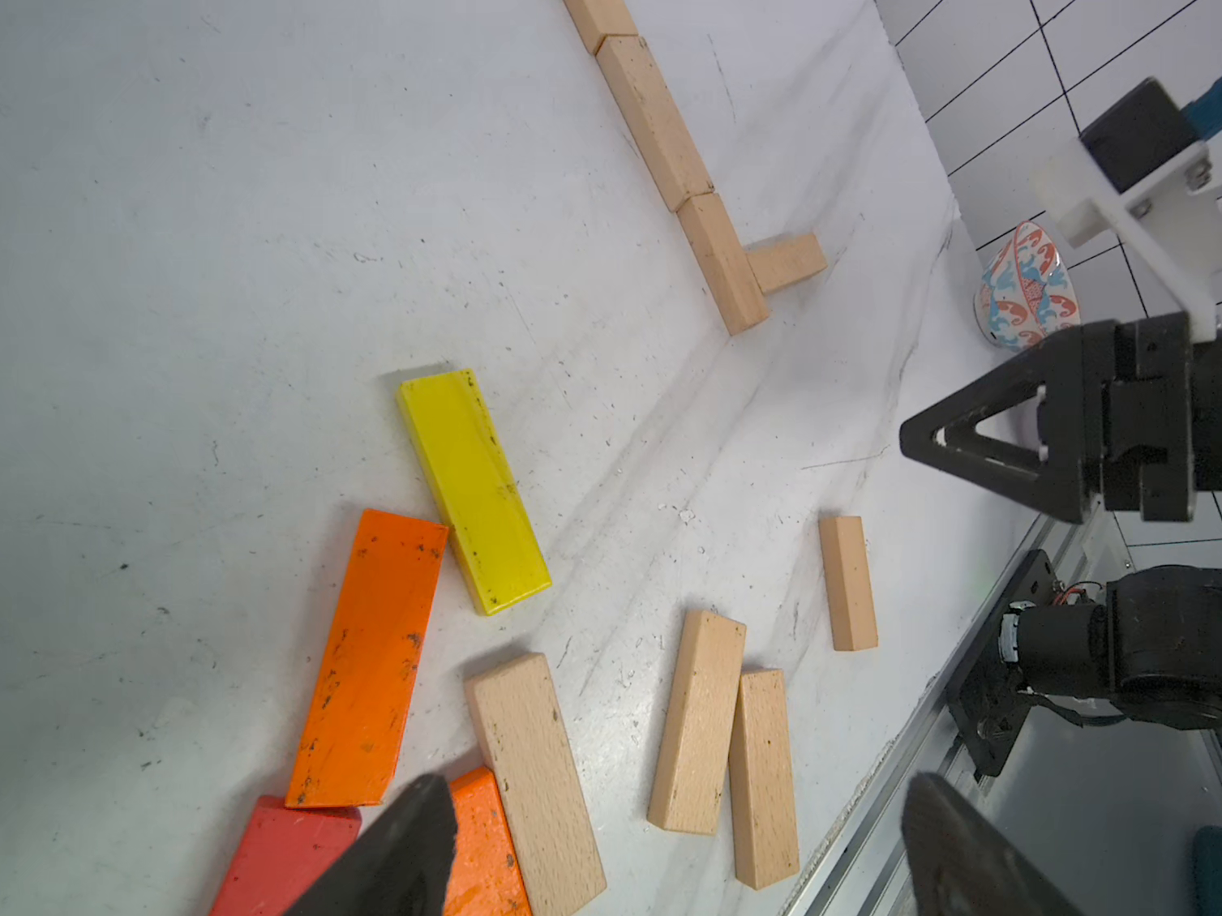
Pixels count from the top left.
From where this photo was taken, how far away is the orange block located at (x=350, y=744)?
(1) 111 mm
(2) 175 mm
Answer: (2) 175 mm
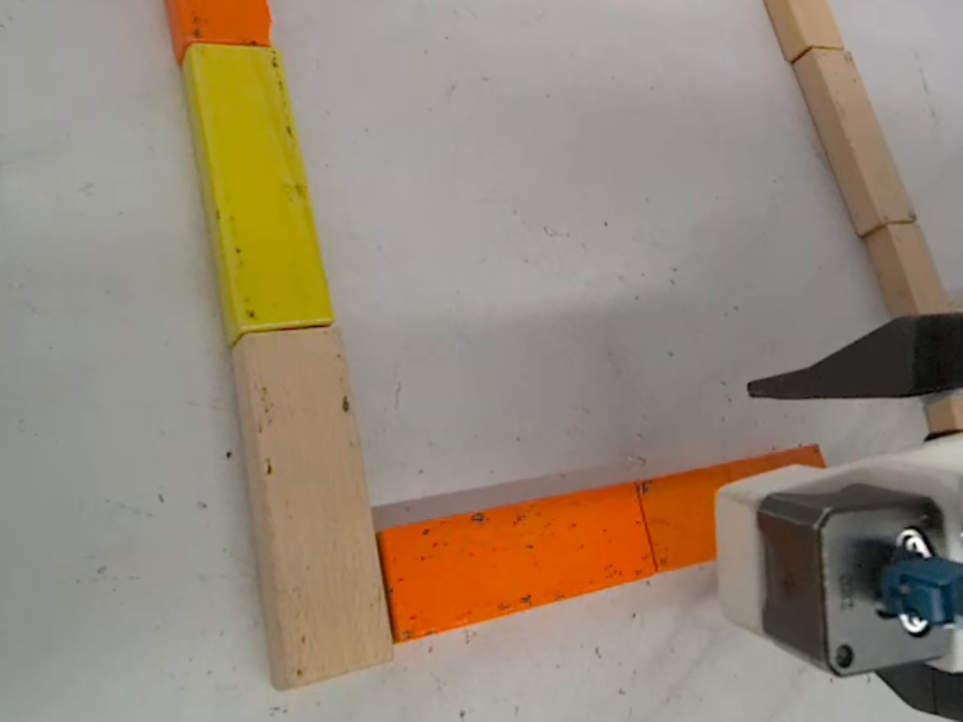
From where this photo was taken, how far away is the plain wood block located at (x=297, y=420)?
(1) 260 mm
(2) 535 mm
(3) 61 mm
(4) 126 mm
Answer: (1) 260 mm
